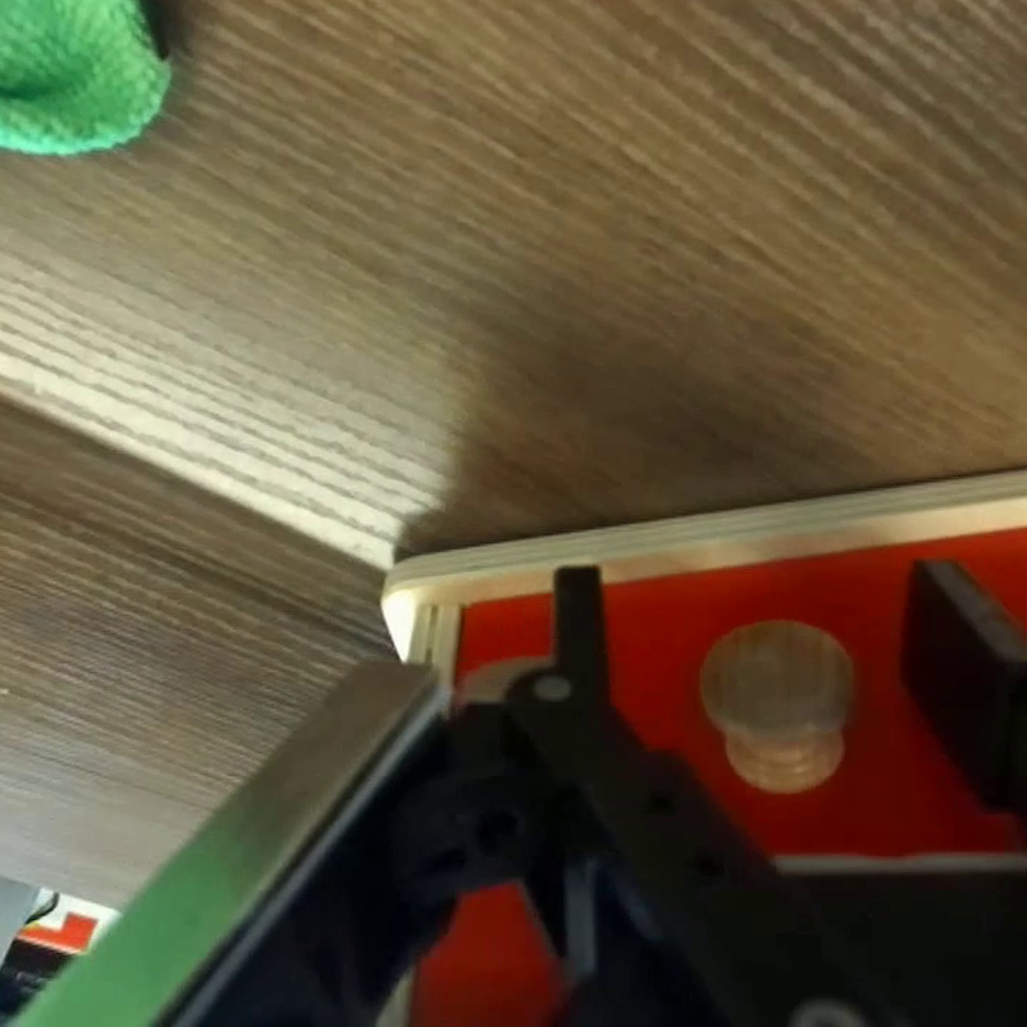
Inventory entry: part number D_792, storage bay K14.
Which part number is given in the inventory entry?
The part number is D_792.
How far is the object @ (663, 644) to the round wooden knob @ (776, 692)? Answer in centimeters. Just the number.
2.6
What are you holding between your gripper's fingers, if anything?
Nothing, as far as can be seen
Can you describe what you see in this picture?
A dark gripper is positioned over a red-faced wooden item with a round wooden knob, which sits on a brown wood-grain surface with a bit of green fabric in the corner.
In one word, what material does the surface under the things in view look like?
Wood
